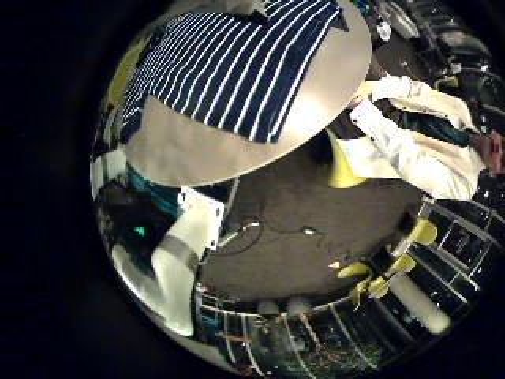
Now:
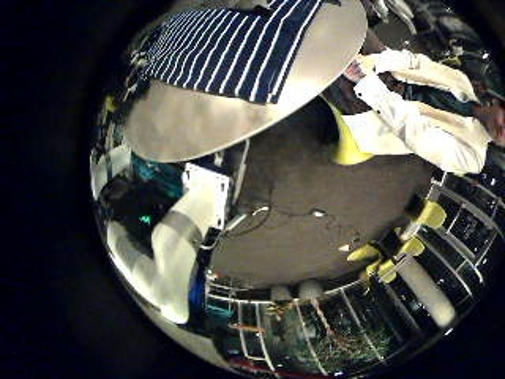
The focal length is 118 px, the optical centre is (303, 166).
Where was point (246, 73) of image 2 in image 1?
[246, 109]
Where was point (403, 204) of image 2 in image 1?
[394, 222]
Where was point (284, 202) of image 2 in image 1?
[276, 220]
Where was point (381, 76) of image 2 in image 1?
[378, 103]
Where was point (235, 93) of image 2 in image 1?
[235, 131]
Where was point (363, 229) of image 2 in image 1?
[354, 247]
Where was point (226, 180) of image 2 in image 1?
[221, 206]
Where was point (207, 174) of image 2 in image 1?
[202, 198]
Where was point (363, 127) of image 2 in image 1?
[357, 151]
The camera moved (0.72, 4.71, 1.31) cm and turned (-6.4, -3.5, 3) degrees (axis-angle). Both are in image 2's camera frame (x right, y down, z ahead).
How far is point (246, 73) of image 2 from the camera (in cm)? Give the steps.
Match in image 1: (246, 109)
Lens distortion: too large to triangulate
Depth by eye: about 15.1 cm
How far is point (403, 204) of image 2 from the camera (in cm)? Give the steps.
Match in image 1: (394, 222)
Lens distortion: too large to triangulate
Depth by eye: about 173.7 cm
